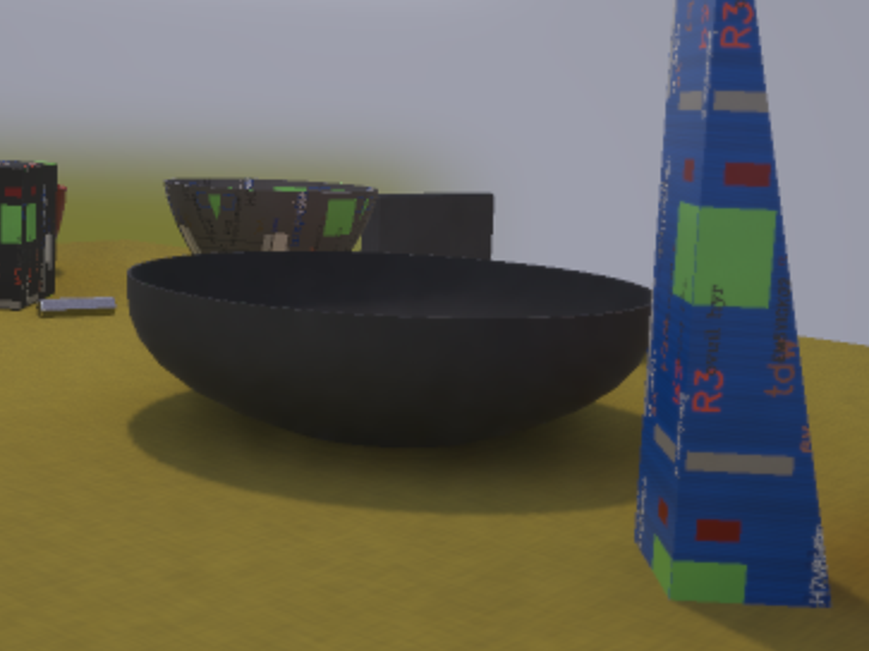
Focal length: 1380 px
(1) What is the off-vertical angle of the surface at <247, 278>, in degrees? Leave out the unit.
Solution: 10
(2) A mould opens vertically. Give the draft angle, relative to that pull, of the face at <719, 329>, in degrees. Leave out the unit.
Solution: 0
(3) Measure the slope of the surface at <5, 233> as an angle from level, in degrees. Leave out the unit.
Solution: 90
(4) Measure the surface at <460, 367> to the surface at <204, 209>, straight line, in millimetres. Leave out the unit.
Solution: 412
